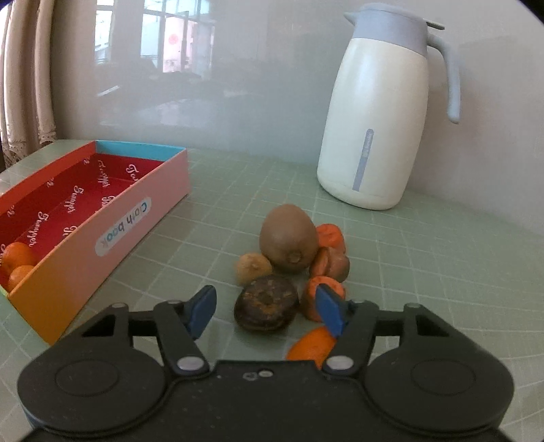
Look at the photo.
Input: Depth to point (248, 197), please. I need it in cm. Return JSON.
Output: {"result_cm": 30.3}
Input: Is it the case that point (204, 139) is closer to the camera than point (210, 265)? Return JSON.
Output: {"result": false}
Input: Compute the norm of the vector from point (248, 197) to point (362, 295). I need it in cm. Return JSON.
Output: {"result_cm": 17.6}
